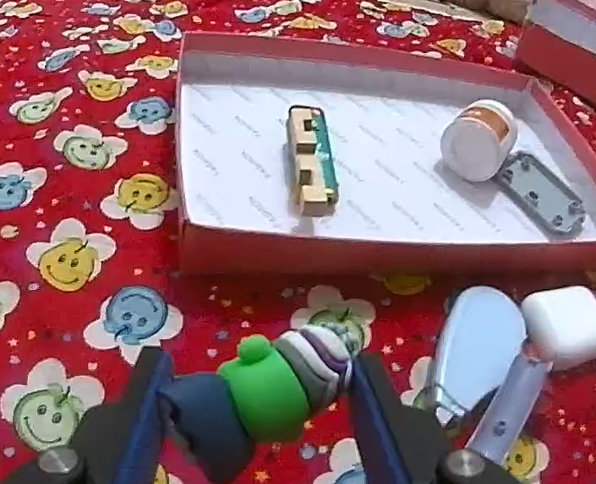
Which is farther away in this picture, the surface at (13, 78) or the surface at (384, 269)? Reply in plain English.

The surface at (13, 78) lies farther out.

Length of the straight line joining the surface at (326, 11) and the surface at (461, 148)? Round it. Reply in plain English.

Straight line: 0.30 m.

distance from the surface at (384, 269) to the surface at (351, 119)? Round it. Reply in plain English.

Straight line: 0.13 m.

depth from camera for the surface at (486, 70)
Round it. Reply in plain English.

I'd say 0.37 m.

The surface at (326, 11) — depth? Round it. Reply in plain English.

Estimated at 0.52 m.

